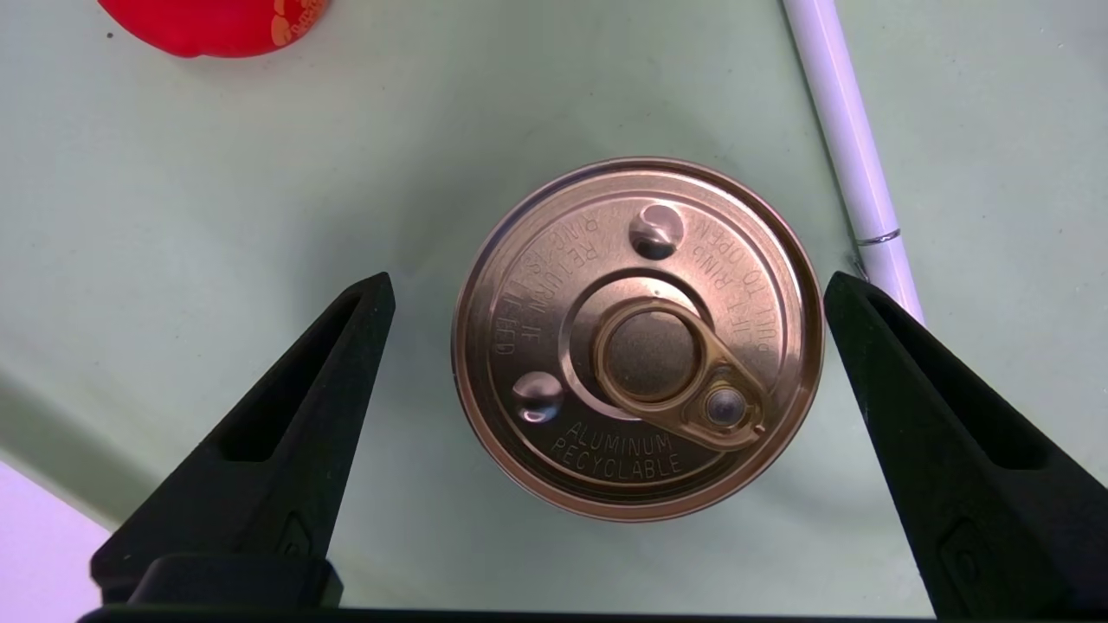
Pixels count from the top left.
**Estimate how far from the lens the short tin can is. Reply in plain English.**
Roughly 103 mm from the viewpoint.

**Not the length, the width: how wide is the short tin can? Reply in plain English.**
71 mm wide.

